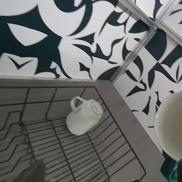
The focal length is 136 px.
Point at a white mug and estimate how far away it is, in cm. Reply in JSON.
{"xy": [84, 118], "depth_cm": 41.4}
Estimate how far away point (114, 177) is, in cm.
46.8
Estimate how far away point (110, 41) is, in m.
0.706
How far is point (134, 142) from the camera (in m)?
0.665
